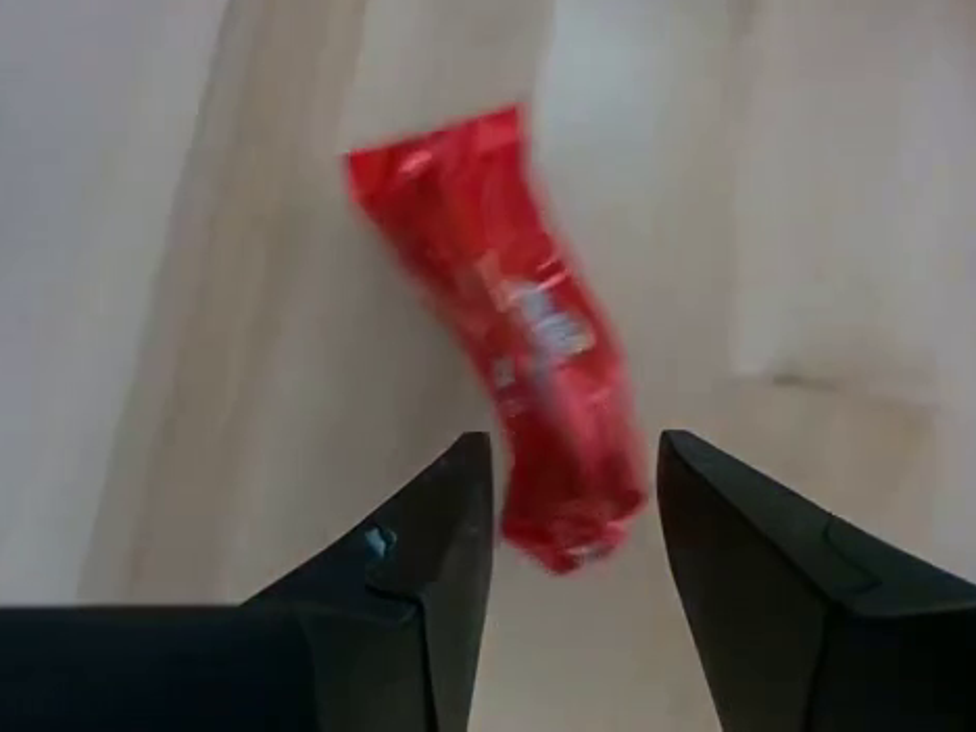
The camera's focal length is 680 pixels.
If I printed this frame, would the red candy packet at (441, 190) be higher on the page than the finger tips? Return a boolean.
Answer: true
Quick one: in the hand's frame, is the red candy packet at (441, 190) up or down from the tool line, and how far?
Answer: up by 0.039m
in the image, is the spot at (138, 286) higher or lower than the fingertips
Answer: higher
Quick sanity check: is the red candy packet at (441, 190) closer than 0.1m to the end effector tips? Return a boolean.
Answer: true
